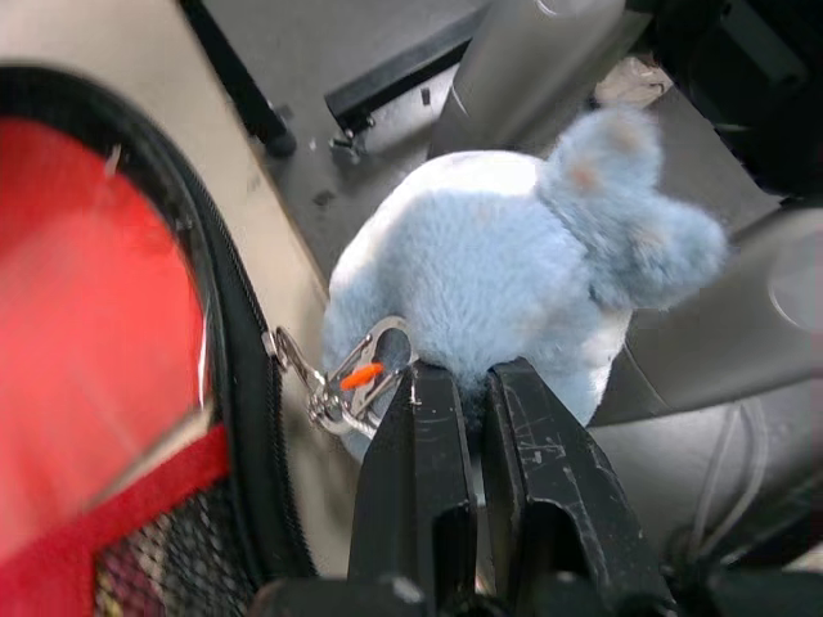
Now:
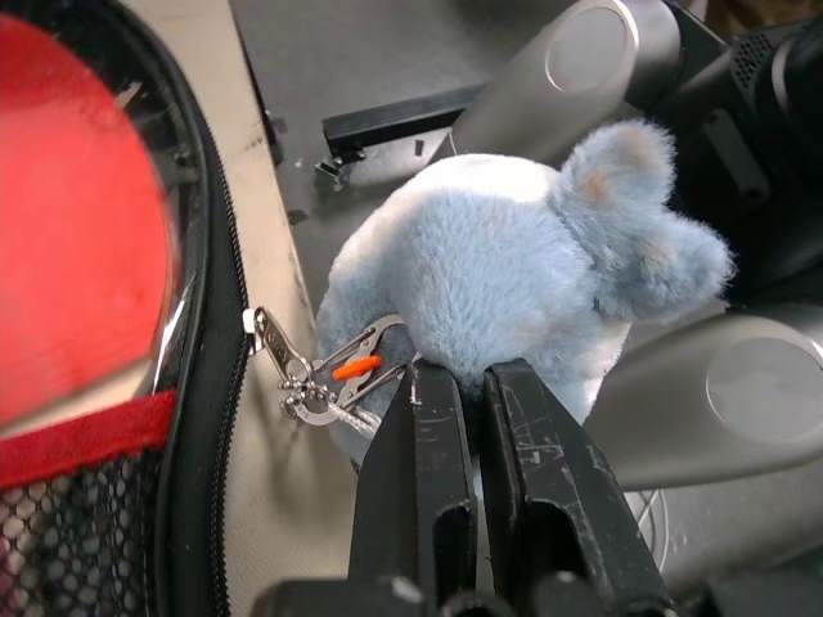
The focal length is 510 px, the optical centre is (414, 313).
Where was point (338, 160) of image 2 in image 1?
[349, 132]
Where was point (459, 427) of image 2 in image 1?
on the gripper
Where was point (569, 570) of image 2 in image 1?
on the gripper
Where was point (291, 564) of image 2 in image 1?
hidden
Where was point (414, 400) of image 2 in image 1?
on the gripper
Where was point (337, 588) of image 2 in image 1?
on the gripper
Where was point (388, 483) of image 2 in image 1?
on the gripper
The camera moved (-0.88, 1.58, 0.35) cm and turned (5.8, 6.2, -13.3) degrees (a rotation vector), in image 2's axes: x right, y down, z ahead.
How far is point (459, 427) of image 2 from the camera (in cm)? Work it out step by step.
Match in image 1: it moves with the camera, so can't triangulate
Depth by eye: about 7.4 cm
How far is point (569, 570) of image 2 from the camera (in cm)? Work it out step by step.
Match in image 1: it moves with the camera, so can't triangulate
Depth by eye: about 5.8 cm
